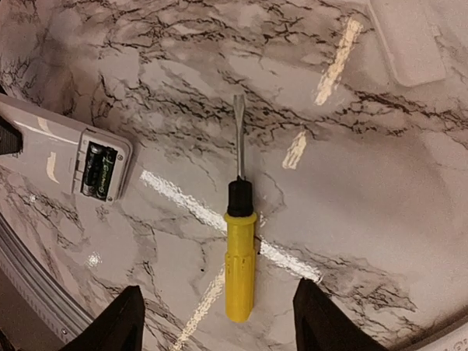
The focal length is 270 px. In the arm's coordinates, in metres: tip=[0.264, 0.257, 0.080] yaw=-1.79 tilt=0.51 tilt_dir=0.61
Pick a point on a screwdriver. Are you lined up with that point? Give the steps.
Screwdriver: at (240, 218)
Going straight down, the gripper lands at: (261, 231)
Offset right in the image: about -0.009 m
Offset up in the image: about 0.013 m
Image right, in the arm's axes = (cos(yaw), sin(yaw)) = (cos(-1.79), sin(-1.79)) = (-0.217, -0.976)
Image up, in the arm's axes = (-sin(yaw), cos(yaw)) = (0.976, -0.217)
Move = offset right * image right + offset up * image up = -0.009 * (-0.217, -0.976) + 0.013 * (0.976, -0.217) = (0.015, 0.006) m
New position = tip + move = (0.264, 0.257) + (0.015, 0.006) = (0.279, 0.263) m
Distance to move = sqrt(0.015^2 + 0.006^2) = 0.016 m
Lined up (within 0.02 m)? 0.016 < 0.02, so yes
